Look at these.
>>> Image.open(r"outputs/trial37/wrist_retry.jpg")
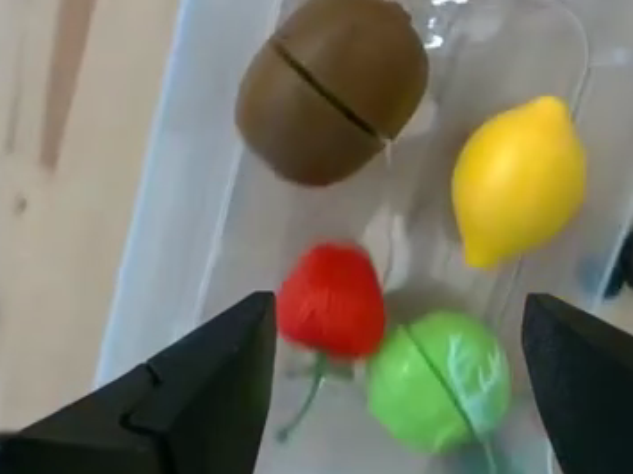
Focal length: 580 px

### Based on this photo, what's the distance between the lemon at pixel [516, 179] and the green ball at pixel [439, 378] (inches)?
about 2.8 inches

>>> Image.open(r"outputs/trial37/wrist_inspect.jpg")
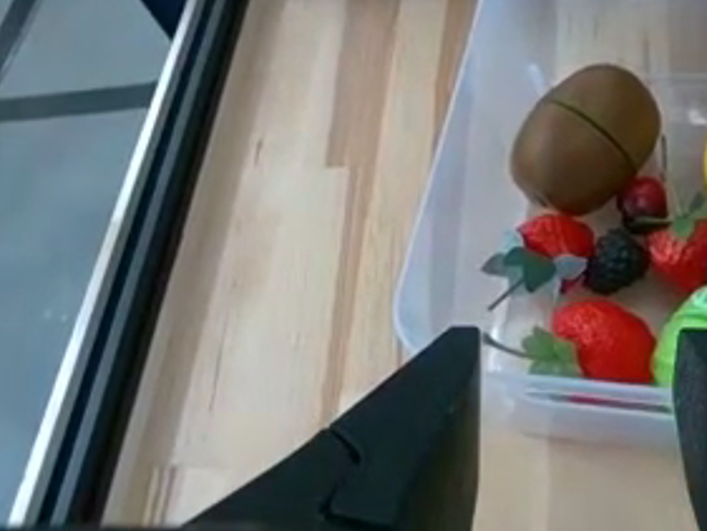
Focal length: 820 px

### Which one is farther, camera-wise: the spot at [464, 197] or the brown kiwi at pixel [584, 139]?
the spot at [464, 197]

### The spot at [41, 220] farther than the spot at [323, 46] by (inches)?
about 53.9 inches

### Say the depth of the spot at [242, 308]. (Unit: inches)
about 15.1 inches

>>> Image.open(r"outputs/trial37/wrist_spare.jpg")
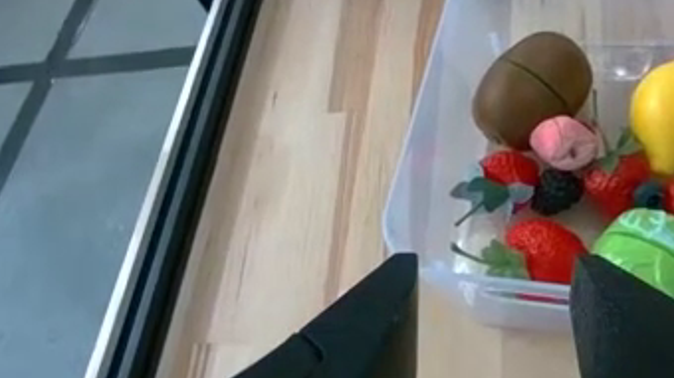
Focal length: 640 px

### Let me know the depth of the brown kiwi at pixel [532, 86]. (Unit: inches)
about 11.9 inches

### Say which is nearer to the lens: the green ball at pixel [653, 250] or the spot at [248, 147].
the green ball at pixel [653, 250]

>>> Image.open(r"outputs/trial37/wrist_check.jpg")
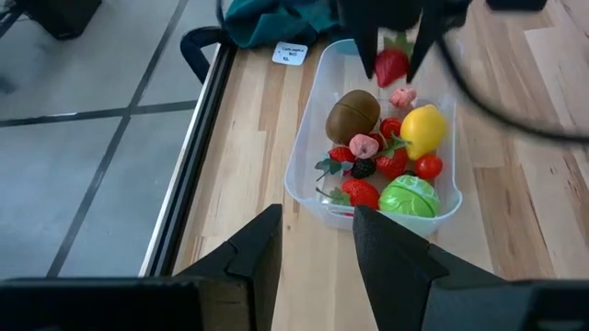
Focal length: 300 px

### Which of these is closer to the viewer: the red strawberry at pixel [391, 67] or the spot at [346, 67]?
the red strawberry at pixel [391, 67]

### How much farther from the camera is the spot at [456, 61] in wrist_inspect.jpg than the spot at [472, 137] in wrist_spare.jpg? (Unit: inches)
2.3 inches

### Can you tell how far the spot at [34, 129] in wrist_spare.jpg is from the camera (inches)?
about 78.5 inches

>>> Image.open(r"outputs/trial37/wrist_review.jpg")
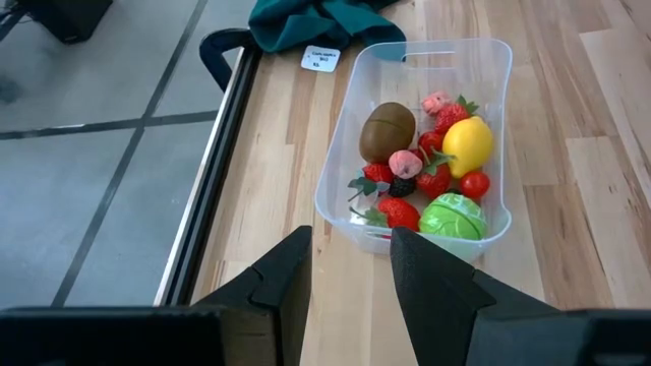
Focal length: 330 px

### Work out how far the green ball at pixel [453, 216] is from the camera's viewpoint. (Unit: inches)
about 9.5 inches

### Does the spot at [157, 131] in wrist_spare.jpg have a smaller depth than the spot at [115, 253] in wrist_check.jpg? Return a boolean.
false

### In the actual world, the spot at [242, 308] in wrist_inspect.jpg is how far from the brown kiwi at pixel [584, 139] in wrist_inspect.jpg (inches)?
about 6.8 inches

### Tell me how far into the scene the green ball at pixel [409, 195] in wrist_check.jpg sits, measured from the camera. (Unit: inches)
about 9.5 inches

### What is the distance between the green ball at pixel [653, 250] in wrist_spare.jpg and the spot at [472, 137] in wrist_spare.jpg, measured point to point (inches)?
about 5.6 inches

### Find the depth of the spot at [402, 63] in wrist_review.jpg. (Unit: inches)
about 16.1 inches

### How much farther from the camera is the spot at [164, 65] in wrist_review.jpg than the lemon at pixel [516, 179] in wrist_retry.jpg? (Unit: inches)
81.0 inches

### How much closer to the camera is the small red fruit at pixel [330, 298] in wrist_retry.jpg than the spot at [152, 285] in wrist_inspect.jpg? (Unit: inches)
8.1 inches

